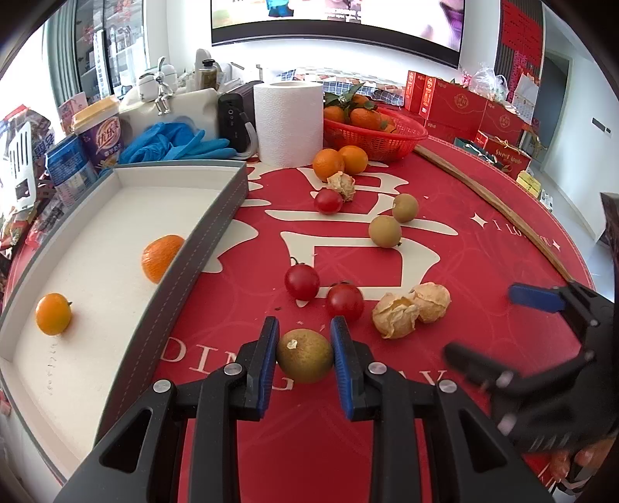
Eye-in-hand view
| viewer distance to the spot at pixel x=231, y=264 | 0.169 meters |
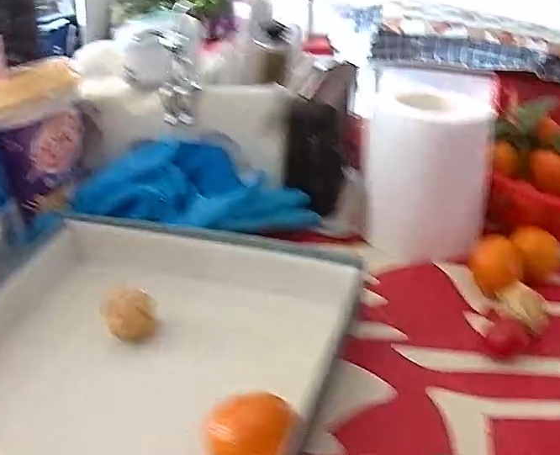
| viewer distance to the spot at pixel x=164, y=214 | 0.346 meters |
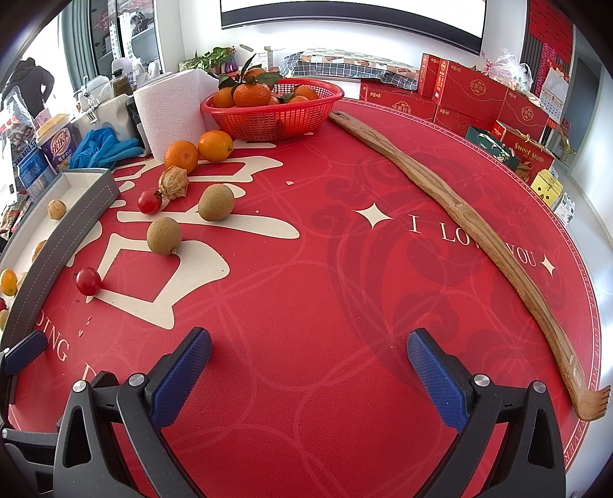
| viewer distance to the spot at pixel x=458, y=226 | 0.162 meters |
